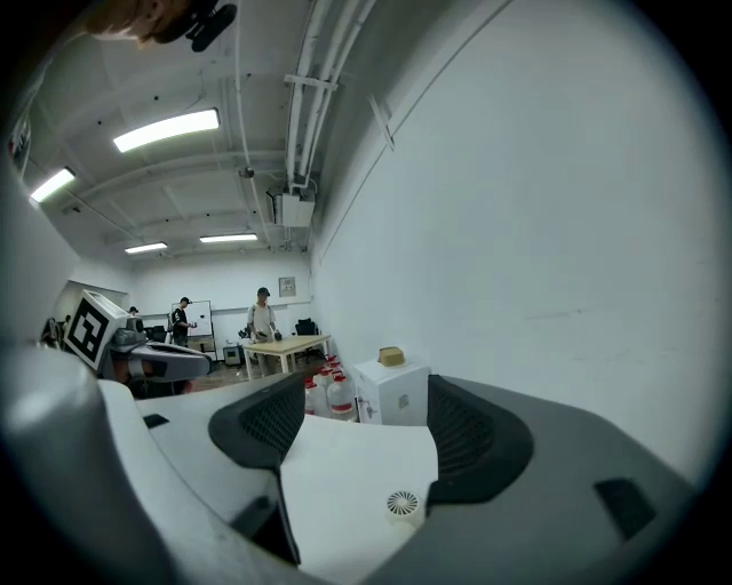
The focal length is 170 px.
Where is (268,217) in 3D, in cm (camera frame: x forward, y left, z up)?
(323.5, 207.5, 157.0)

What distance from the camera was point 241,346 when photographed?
12.997ft

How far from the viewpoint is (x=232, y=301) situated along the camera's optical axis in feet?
13.582

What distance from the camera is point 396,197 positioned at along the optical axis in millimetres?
944

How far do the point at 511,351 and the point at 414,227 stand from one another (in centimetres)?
67.9

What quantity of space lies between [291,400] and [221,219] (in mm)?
4489

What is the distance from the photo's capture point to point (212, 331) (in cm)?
383.4

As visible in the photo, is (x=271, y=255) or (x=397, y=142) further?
(x=271, y=255)

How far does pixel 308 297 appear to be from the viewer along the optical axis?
477.9cm

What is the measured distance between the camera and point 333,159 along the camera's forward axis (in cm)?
210.5

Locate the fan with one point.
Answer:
(403, 505)

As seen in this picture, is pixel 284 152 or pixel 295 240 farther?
pixel 295 240

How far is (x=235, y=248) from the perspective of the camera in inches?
165.37

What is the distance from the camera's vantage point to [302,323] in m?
4.376

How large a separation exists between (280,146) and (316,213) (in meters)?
1.474

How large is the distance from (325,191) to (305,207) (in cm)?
44.9

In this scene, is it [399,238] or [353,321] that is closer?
[399,238]

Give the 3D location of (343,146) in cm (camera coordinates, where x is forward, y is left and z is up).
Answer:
(175.9, 27.8, 177.8)
